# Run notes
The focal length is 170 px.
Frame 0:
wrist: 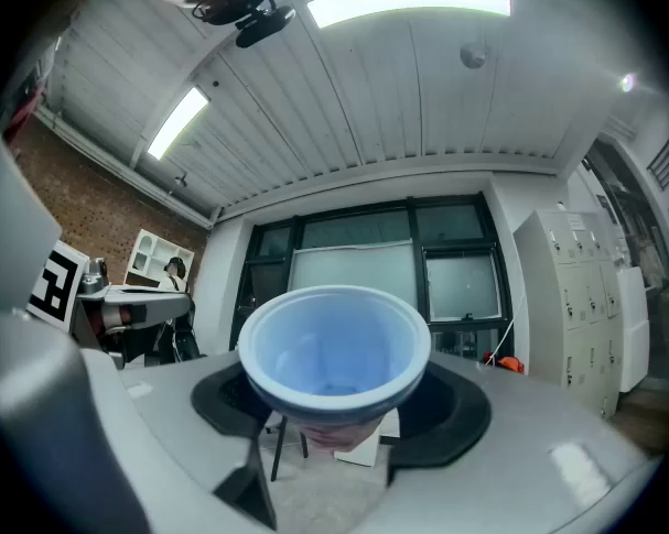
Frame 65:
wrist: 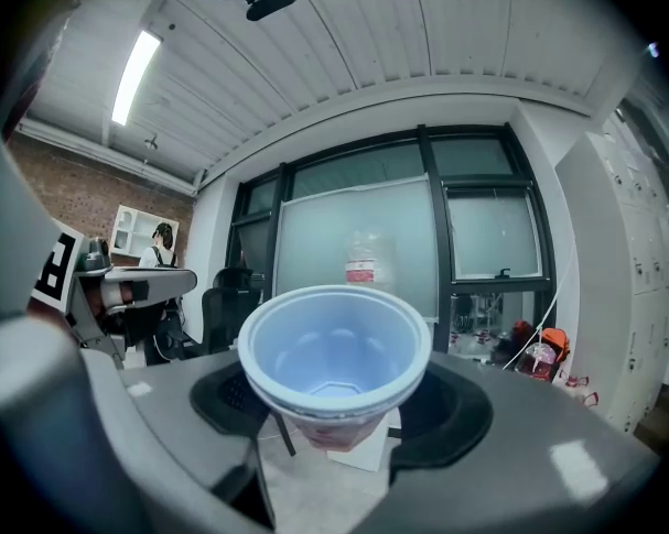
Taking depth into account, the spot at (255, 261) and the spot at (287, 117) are 5.9 ft apart.
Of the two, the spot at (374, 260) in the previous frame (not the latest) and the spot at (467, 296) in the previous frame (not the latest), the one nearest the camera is the spot at (467, 296) in the previous frame (not the latest).
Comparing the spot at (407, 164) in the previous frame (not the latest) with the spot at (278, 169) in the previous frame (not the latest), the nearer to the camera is the spot at (407, 164) in the previous frame (not the latest).
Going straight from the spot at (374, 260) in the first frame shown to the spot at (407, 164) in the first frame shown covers 3.9 ft.
